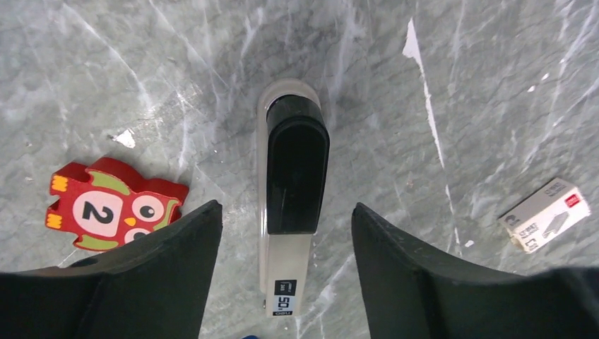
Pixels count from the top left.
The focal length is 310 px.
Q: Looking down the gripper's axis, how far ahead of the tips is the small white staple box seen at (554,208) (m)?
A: Roughly 0.038m.
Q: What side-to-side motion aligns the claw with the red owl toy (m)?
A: My estimate is 0.101m left.
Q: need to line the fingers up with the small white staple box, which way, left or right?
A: Right, no doubt.
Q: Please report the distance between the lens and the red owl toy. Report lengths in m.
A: Depth: 0.174m.
